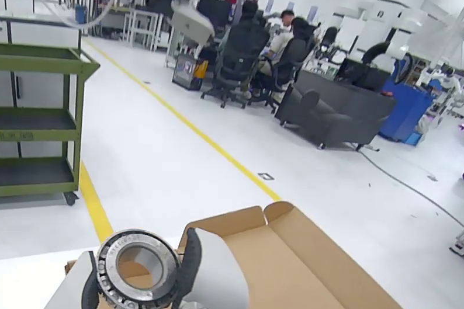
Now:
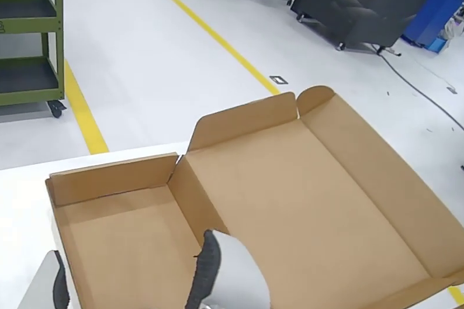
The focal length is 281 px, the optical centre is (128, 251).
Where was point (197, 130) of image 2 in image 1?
[185, 232]
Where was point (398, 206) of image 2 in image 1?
[350, 295]
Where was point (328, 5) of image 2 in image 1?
[307, 113]
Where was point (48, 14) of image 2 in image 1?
[69, 127]
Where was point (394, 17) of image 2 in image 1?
[369, 119]
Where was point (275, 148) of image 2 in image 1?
[248, 246]
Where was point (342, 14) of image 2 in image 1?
[319, 121]
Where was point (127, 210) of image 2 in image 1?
hidden
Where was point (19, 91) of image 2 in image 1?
[40, 184]
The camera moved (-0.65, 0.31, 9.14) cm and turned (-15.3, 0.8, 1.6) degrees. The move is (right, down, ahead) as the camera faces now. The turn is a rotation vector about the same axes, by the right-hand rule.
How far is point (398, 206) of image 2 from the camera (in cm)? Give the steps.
Same point in image 1: (350, 295)
Lens distortion: too large to triangulate
Estimated depth ≈ 35.3 cm
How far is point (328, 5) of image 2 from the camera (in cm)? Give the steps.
Same point in image 1: (307, 113)
Lens distortion: too large to triangulate
Estimated depth ≈ 238.9 cm
